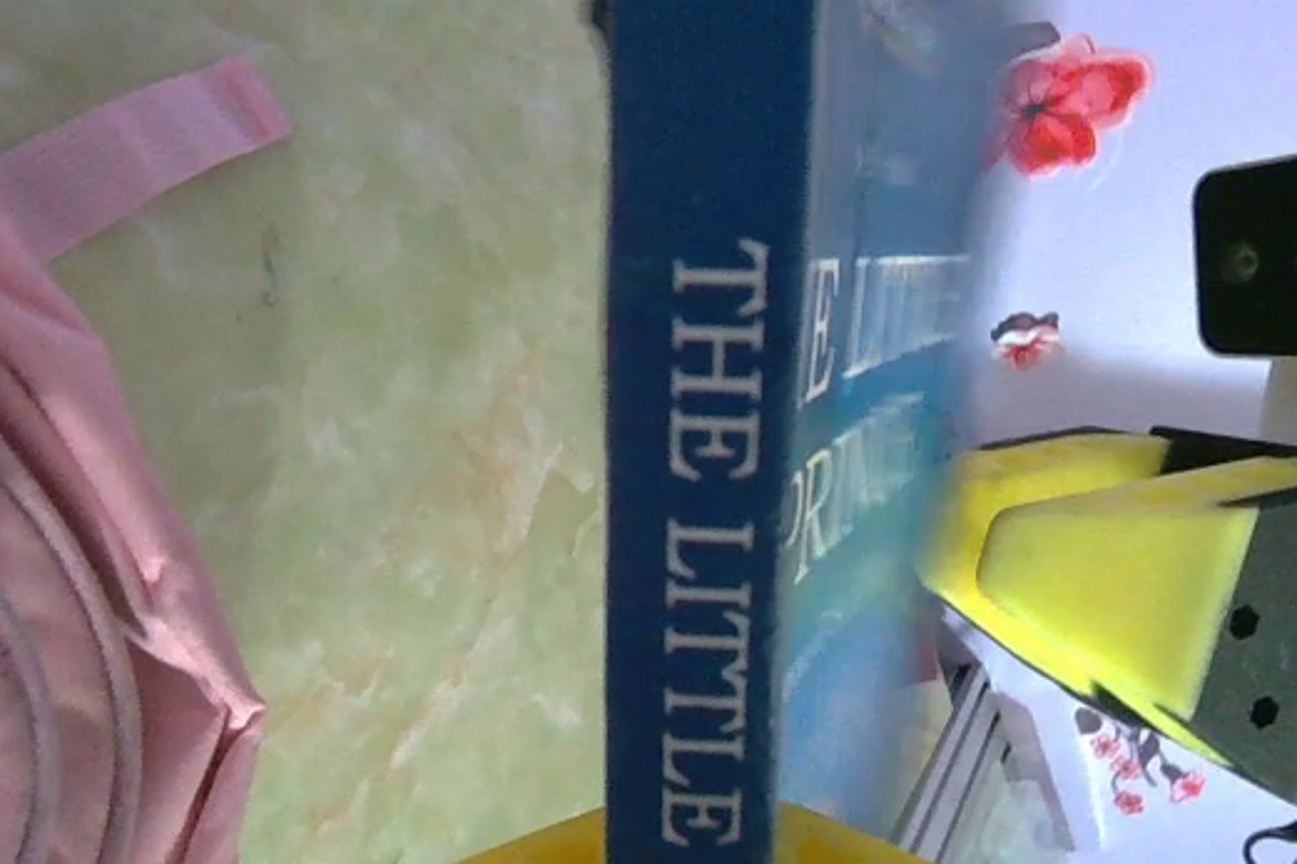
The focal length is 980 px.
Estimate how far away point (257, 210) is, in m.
0.298
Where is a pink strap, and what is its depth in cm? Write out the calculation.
Position in the image: (80, 178)
Opposite edges: (114, 101), (163, 193)
Size in the image = √((163 − 114)² + (193 − 101)²) = 104 px
Real size ≈ 2.7 cm
Depth = focal length × real size / size in the image = 980 × 2.7 / 104 = 25.4 cm
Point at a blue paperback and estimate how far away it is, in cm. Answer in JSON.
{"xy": [807, 41], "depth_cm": 4.0}
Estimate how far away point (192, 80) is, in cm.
28.3
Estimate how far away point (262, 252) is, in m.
0.297
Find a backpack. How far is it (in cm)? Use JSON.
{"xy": [75, 820], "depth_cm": 17.7}
